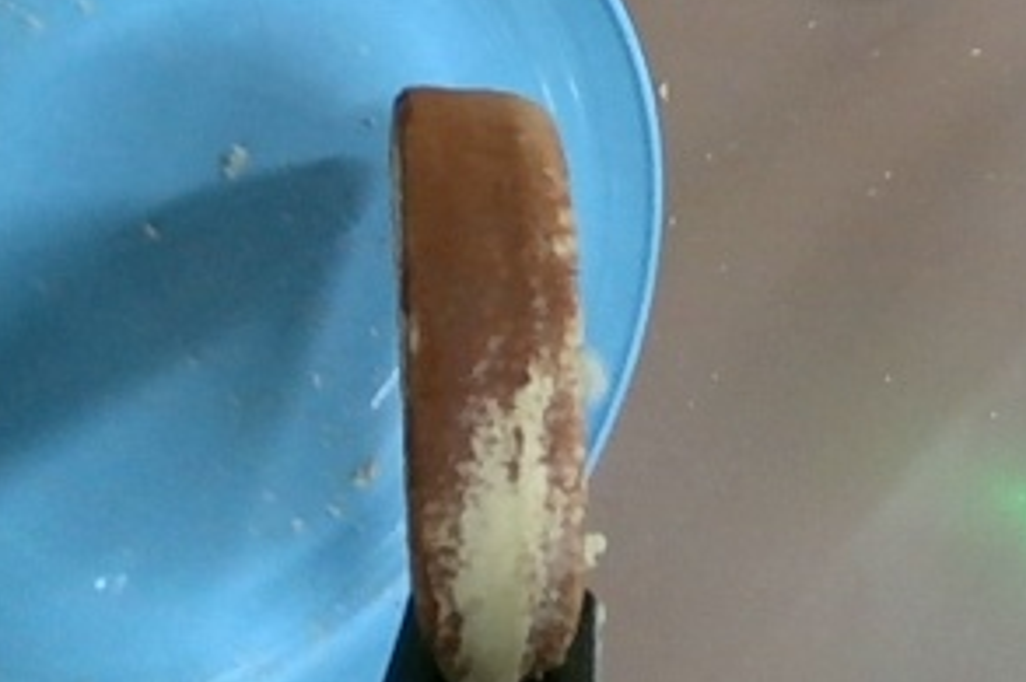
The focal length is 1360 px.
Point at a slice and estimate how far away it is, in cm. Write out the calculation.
Location: (491, 386)
Edges: (406, 489), (581, 483)
Size in pixels = √((581 - 406)² + (489 - 483)²) = 175 px
Real size ≈ 1.7 cm
Distance = focal length × real size / size in pixels = 1360 × 1.7 / 175 = 13.2 cm
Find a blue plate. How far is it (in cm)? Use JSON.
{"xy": [43, 347], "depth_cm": 23.9}
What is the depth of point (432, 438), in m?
0.134
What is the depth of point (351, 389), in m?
0.297
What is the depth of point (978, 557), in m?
0.627
